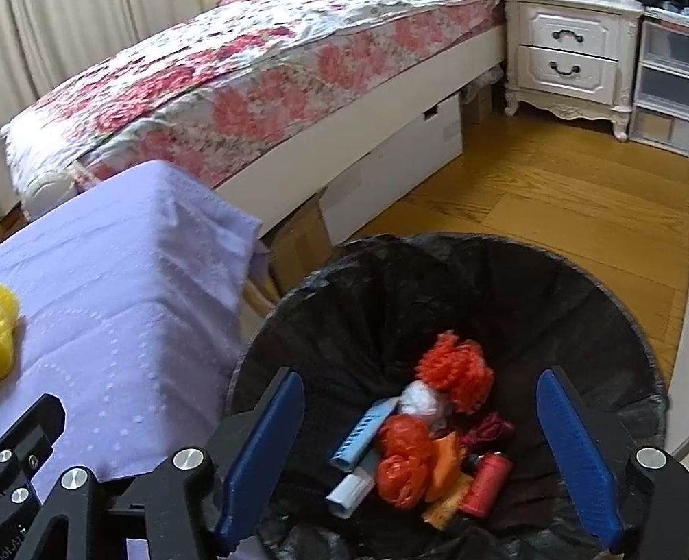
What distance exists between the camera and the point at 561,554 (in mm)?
154

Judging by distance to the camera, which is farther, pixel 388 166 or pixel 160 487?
pixel 388 166

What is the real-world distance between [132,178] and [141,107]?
0.361 meters

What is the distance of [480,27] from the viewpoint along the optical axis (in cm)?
126.8

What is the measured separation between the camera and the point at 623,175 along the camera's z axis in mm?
1201

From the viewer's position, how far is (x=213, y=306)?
0.310 meters

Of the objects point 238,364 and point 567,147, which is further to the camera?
point 567,147

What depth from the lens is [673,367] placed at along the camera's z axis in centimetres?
69.9

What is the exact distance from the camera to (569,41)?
1224mm

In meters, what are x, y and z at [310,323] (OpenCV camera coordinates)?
(-0.026, 0.033, 0.321)

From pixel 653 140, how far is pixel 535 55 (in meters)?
0.589

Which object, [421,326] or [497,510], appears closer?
[497,510]

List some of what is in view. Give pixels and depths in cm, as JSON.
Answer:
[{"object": "white nightstand", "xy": [572, 46], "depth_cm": 122.9}, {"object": "bed", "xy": [256, 66], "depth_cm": 75.6}, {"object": "black-lined trash bin", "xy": [592, 299], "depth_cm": 25.5}]

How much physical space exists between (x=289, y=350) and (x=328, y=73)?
780 mm

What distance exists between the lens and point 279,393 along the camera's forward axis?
10.7 centimetres

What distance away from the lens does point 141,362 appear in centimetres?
19.9

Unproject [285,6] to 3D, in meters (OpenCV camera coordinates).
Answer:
(-0.249, -0.946, 1.254)

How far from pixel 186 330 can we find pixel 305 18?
2.860 feet
